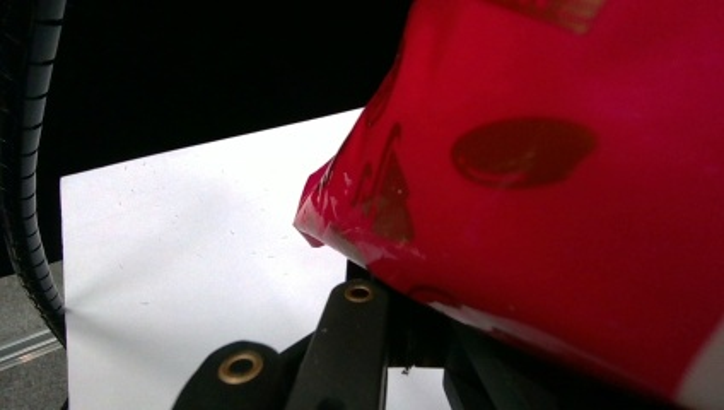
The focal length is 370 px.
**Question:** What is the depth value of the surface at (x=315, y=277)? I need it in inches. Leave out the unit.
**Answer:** 8.9

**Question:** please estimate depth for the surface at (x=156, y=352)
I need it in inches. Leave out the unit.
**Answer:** 7.3

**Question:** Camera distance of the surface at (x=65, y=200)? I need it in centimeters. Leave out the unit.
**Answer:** 29.9

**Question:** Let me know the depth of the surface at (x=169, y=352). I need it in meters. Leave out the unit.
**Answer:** 0.186

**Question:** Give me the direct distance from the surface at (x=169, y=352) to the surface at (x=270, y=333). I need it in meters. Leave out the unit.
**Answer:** 0.050

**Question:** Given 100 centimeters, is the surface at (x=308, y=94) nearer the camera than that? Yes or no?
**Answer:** yes

